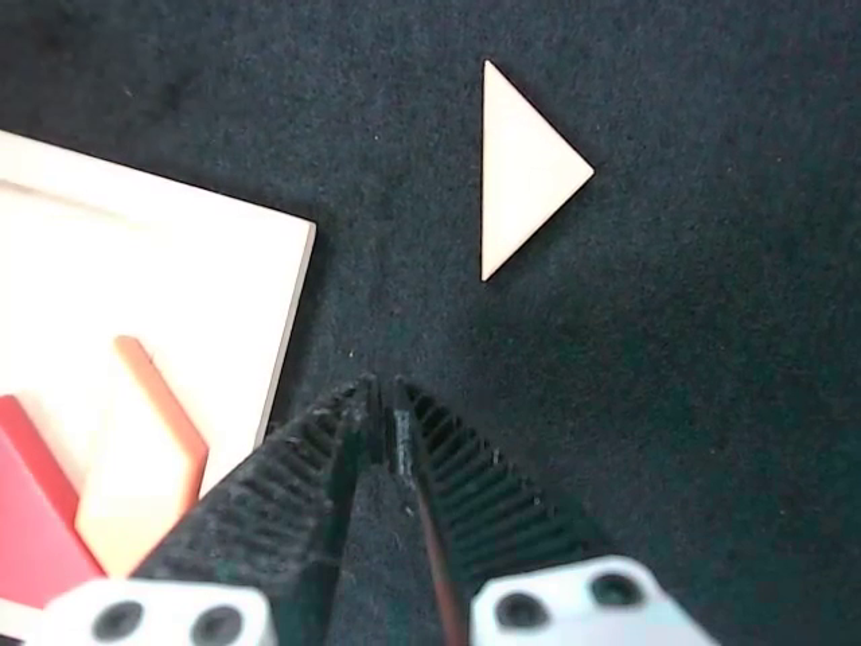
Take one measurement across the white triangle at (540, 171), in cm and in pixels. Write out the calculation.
True size ~ 2.5 cm
Edges: (482, 170), (594, 172)
Size in the image = sqrt((594 - 482)**2 + (172 - 170)**2) = 112 px
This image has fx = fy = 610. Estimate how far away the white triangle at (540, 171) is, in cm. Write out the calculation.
Depth = focal length * true size / size in the image = 610 * 2.5 / 112 = 13.6 cm
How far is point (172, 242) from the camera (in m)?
0.147
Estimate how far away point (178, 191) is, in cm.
14.4
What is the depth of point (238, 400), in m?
0.151
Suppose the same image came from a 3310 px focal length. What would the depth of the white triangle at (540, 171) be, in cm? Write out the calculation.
Depth = focal length * true size / size in the image = 3310 * 2.5 / 112 = 73.9 cm
